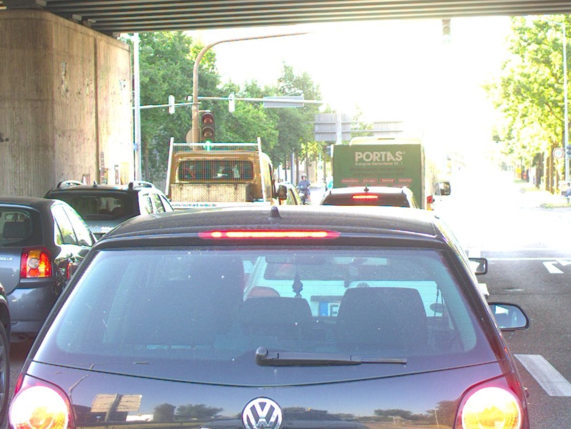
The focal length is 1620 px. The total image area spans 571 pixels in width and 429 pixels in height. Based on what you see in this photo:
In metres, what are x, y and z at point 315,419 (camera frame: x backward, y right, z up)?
(-4.33, 0.08, -0.54)

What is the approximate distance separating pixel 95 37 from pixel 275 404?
29.4m

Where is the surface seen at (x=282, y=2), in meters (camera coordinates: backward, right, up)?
(-32.86, -0.06, 4.25)

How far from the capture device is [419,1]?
33.0m

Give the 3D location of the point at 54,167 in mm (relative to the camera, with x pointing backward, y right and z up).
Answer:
(-30428, -4314, 871)

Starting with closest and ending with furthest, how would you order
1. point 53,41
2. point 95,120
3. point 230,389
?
point 230,389 < point 53,41 < point 95,120

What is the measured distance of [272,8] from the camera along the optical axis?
111 feet

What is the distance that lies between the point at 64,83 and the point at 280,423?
26.8 metres

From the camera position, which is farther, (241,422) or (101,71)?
(101,71)

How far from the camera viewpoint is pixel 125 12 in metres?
33.7

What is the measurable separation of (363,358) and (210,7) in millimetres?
29082

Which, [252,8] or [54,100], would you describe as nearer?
[54,100]

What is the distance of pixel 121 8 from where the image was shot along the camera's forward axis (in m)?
32.8

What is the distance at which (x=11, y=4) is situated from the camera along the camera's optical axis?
106 feet

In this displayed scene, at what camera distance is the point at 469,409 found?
4.45 metres

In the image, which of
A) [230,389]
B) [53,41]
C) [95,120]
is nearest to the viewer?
[230,389]

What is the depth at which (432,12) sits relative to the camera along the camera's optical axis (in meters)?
35.1

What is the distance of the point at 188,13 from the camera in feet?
113

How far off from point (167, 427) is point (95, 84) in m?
29.1

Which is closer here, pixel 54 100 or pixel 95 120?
pixel 54 100

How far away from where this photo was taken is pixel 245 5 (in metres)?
33.1

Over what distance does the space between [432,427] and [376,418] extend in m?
0.16

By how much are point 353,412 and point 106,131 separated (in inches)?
1182
